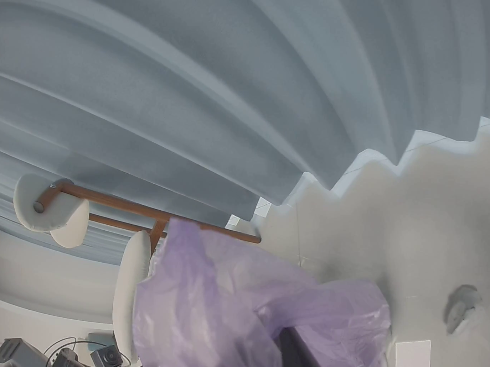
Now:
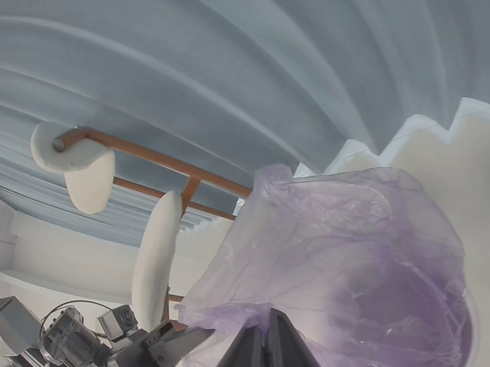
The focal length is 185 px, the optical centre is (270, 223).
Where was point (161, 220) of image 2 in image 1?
[132, 264]
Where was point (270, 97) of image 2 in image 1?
[223, 146]
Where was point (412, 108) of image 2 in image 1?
[363, 143]
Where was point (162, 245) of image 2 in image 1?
[135, 286]
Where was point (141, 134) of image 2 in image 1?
[111, 175]
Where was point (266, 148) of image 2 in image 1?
[227, 185]
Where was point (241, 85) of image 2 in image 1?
[194, 139]
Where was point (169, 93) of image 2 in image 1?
[132, 143]
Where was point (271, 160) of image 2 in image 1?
[233, 194]
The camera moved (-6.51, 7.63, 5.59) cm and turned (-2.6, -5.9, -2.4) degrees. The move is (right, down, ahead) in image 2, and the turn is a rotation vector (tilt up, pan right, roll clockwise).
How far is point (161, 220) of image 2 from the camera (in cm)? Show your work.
Match in image 1: (132, 264)
Lens distortion: too large to triangulate
Depth ~ 38.9 cm
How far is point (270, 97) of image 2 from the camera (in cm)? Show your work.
Match in image 1: (223, 146)
Lens distortion: too large to triangulate
Depth ~ 37.6 cm
